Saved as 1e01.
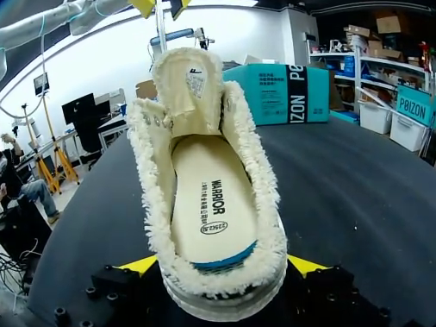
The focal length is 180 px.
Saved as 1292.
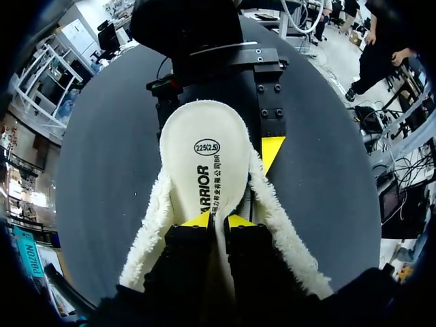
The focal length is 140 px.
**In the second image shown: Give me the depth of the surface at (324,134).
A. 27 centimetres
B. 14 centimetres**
B.

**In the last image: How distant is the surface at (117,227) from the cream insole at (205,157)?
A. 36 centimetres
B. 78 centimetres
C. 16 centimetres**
C.

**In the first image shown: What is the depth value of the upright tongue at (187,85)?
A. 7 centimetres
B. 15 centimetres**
B.

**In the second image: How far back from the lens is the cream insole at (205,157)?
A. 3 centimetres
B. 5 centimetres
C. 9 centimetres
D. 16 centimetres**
C.

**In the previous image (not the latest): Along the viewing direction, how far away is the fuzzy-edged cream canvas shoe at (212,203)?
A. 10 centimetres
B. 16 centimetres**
A.

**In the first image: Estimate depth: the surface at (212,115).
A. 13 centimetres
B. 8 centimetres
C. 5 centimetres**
A.

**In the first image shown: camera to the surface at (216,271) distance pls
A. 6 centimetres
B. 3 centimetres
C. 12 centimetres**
A.

